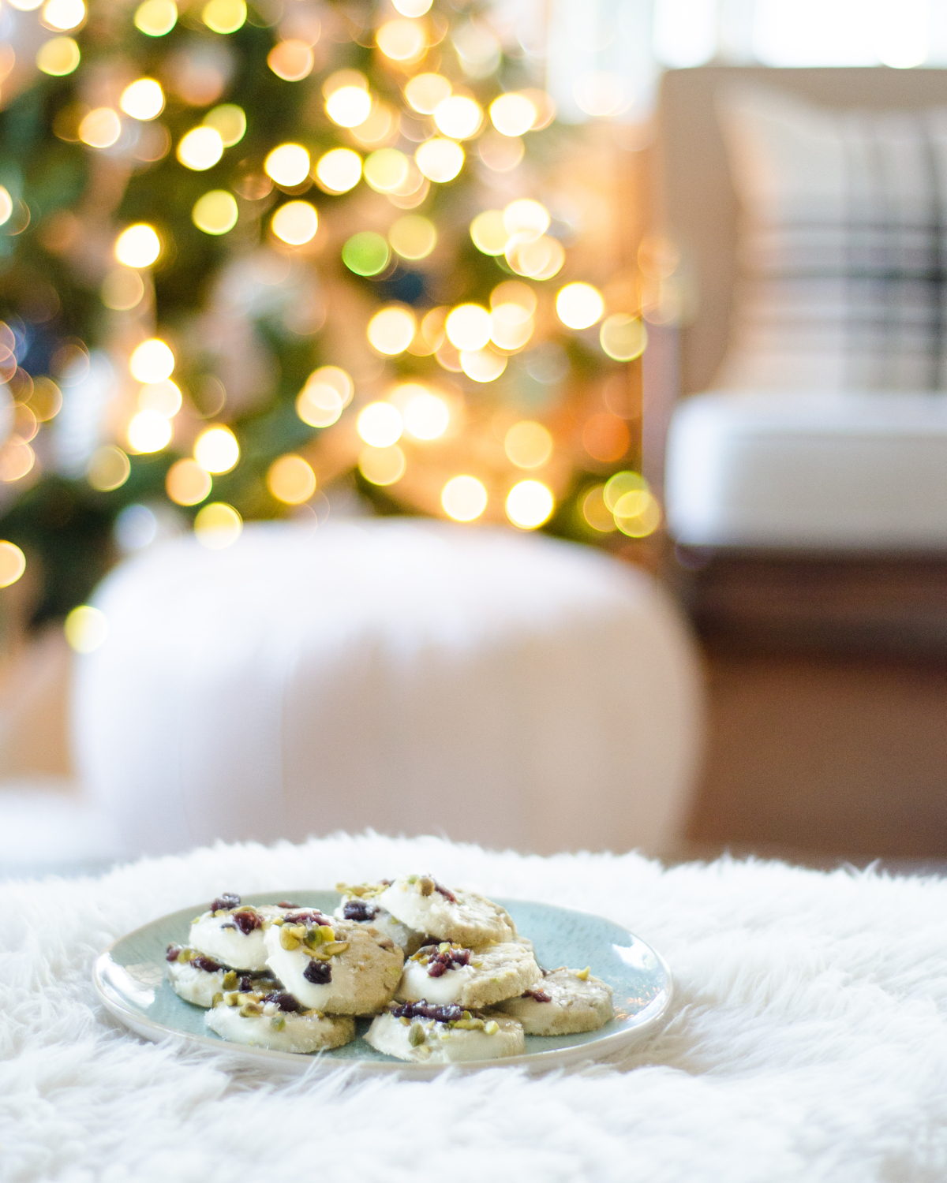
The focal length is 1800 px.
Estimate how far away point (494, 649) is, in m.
1.384
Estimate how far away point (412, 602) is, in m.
1.436
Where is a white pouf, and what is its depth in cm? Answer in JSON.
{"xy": [390, 690], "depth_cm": 135.9}
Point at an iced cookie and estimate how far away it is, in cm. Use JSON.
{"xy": [444, 1034], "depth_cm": 67.3}
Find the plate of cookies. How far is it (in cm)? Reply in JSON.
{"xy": [386, 979], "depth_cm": 70.2}
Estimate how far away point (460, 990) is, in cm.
69.0
